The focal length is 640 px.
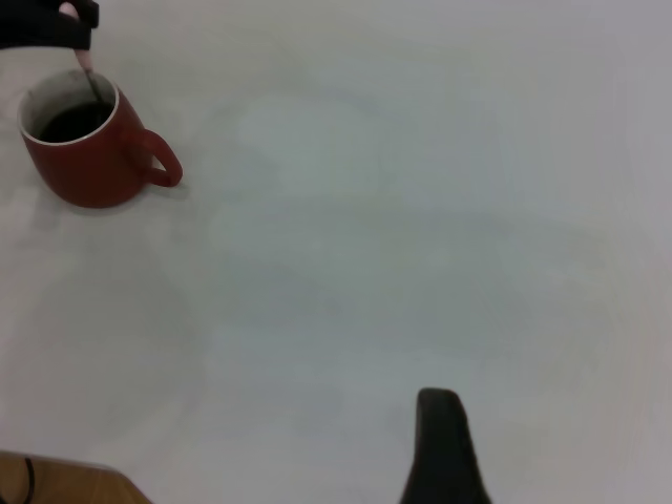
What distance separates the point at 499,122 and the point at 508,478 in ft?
1.115

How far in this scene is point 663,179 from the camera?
59.7 cm

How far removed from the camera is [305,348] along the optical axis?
0.511 meters

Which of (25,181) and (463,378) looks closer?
(463,378)

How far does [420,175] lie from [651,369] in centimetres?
25.2

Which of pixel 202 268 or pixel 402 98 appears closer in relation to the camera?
pixel 202 268

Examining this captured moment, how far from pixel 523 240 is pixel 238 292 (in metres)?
0.251

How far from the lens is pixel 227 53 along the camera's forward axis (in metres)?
0.679

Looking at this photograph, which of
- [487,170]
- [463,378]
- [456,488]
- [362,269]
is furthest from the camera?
[487,170]

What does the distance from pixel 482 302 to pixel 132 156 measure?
0.320 m

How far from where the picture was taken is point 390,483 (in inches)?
18.07

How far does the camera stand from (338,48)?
0.684 meters

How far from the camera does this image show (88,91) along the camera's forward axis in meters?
0.544

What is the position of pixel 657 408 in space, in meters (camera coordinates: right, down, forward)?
(0.247, 0.115, 0.487)

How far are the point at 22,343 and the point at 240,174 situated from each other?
0.234 meters

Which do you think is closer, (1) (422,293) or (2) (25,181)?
(1) (422,293)

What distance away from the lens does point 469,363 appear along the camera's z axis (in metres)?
0.505

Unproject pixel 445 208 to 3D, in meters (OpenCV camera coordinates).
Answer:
(0.105, -0.045, 0.580)

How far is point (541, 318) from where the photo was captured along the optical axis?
525 millimetres

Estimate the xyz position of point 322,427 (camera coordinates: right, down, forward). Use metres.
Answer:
(-0.006, 0.128, 0.479)

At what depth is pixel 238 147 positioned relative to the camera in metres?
0.615

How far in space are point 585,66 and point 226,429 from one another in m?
0.512

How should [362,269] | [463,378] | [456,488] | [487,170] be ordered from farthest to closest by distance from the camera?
[487,170]
[362,269]
[463,378]
[456,488]
